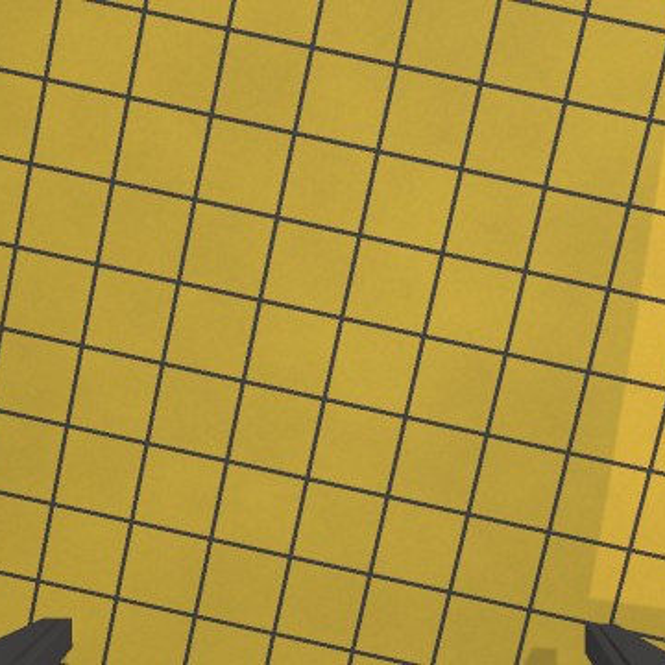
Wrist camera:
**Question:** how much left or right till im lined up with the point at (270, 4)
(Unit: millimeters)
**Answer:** For the point at (270, 4): 10 millimeters left.

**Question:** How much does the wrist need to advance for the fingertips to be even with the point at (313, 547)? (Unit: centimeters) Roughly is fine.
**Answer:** Approximately 1 centimeter.

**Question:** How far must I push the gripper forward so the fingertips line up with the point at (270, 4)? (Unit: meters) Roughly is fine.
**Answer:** Around 0.01 meters to go.

